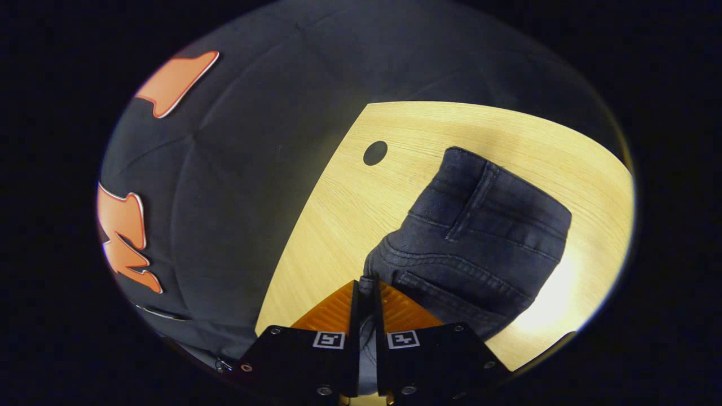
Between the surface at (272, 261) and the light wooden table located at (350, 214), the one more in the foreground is the light wooden table located at (350, 214).
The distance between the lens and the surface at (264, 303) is 482 mm.
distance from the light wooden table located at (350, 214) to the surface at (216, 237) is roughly 308 mm
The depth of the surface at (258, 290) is 453 mm.
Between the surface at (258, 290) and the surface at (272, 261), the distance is 153 mm.
